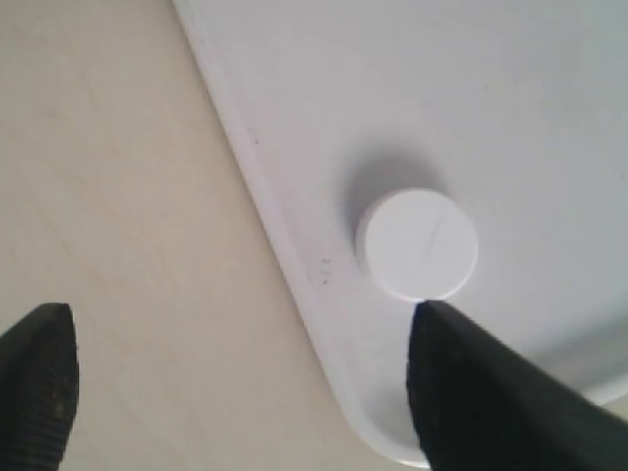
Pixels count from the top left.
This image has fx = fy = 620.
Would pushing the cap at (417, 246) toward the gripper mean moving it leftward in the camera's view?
yes
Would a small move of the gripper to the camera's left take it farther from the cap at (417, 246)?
yes
